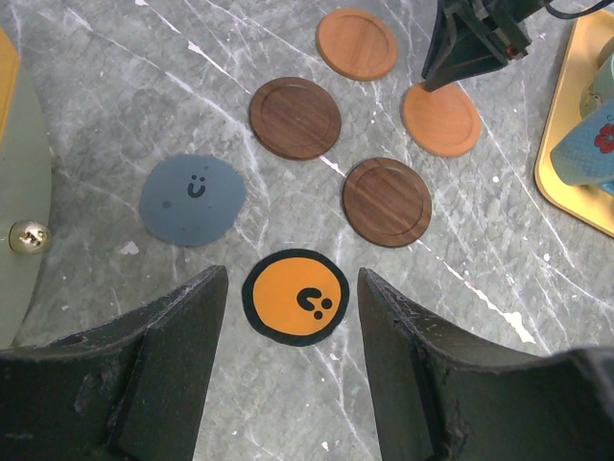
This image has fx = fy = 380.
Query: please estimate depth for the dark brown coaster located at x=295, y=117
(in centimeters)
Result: Somewhere near 36.2 cm.
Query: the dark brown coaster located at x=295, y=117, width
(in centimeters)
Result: Something like 8.8 cm.
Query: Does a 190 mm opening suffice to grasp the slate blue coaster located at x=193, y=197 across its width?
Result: Yes
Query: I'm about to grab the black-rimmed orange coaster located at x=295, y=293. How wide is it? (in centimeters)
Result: About 8.9 cm.
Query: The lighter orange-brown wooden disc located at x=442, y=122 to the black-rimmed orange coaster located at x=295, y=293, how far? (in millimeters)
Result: Best guess: 241 mm.
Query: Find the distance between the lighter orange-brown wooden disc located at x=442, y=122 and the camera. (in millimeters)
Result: Close to 396 mm.
